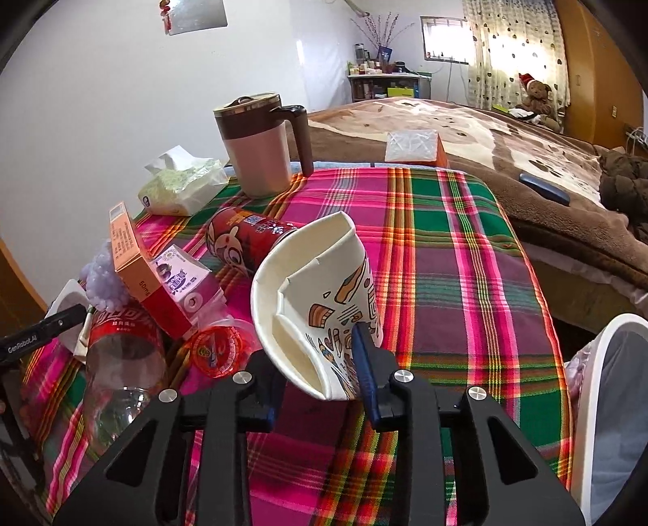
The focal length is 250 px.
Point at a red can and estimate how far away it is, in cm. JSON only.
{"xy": [241, 238], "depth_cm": 17.3}
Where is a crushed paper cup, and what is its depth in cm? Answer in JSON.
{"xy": [314, 287], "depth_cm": 9.6}
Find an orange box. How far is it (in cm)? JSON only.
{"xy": [133, 265], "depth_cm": 9.1}
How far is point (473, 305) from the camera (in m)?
0.151
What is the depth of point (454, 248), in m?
0.196
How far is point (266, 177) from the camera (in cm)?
30.0
